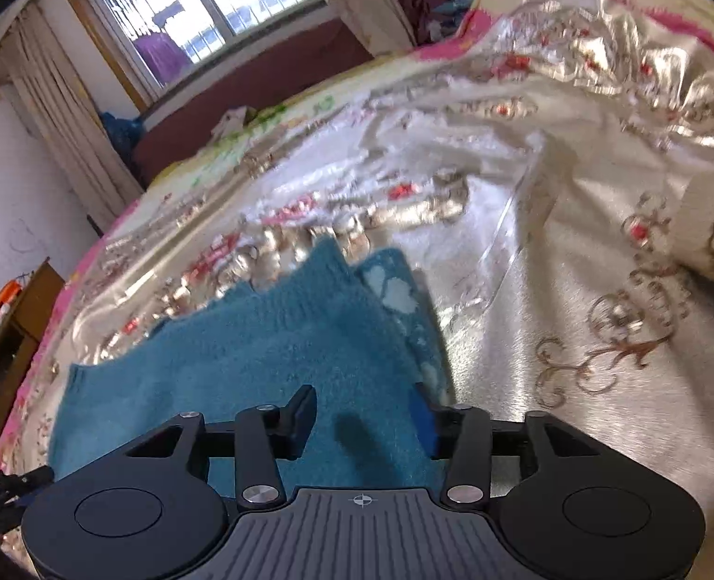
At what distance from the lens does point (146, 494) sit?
0.153 ft

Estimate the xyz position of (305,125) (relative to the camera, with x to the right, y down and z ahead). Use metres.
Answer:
(-0.114, -0.367, 0.712)

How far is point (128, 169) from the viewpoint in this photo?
1.829 metres

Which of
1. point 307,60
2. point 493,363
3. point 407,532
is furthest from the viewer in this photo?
point 307,60

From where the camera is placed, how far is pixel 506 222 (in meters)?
0.227

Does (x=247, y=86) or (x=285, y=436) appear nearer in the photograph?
(x=285, y=436)

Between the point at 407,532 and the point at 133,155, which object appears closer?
the point at 407,532

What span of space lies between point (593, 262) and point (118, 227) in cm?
125.7

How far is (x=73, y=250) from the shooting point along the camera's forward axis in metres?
1.728

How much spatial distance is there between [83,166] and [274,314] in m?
2.365

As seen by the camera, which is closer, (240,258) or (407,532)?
(407,532)

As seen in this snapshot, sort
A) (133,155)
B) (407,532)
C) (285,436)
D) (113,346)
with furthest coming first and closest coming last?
(133,155) → (113,346) → (285,436) → (407,532)

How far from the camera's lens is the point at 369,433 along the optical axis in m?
0.156

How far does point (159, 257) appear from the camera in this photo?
0.531m

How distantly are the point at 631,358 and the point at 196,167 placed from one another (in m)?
1.174

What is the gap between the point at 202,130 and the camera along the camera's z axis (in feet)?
5.756

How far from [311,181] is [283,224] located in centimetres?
9.9

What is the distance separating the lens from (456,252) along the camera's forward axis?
23.9 centimetres

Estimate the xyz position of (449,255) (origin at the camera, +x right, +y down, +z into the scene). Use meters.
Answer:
(0.065, -0.025, 0.241)

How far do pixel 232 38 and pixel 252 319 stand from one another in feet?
7.229

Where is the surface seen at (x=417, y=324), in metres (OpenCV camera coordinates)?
(0.032, 0.018, 0.183)

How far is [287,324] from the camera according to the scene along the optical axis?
8.80 inches

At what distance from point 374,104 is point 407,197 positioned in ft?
1.265
